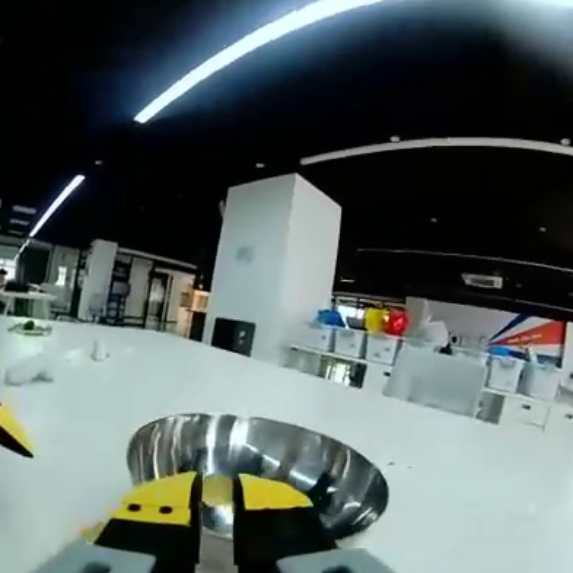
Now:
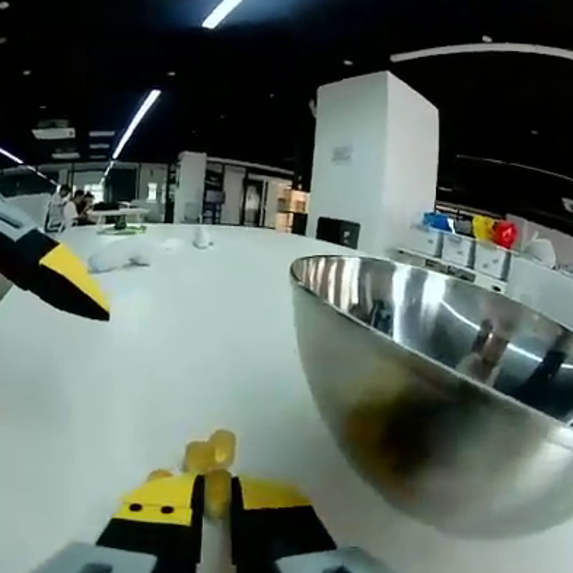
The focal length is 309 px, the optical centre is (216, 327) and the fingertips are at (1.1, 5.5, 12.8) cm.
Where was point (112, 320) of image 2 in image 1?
[35, 455]
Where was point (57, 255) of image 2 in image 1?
[1, 414]
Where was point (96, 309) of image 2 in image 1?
[26, 452]
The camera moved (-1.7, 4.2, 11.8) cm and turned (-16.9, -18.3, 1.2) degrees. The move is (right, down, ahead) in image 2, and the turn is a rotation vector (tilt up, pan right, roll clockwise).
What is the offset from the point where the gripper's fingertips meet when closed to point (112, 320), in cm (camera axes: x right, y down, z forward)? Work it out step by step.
Match in image 1: (35, 455)
Lens distortion: too large to triangulate
Estimated depth ~ 28.9 cm
Right of the camera ~ -10.1 cm
Down from the camera ~ -0.7 cm
From the fingertips = (right, down, depth) - fingertips = (-10.1, -0.7, 28.9) - (1.1, 5.5, 12.8) = (-11.2, -6.2, 16.1) cm
Would closing now pinch that exact spot? no
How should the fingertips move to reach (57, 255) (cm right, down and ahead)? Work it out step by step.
Match in image 1: (1, 414)
Lens distortion: too large to triangulate
Estimated depth ~ 14.1 cm
Right of the camera ~ -8.2 cm
Down from the camera ~ -3.7 cm
From the fingertips = (right, down, depth) - fingertips = (-8.2, -3.7, 14.1) - (1.1, 5.5, 12.8) = (-9.3, -9.2, 1.3) cm
Would closing now pinch that exact spot? no
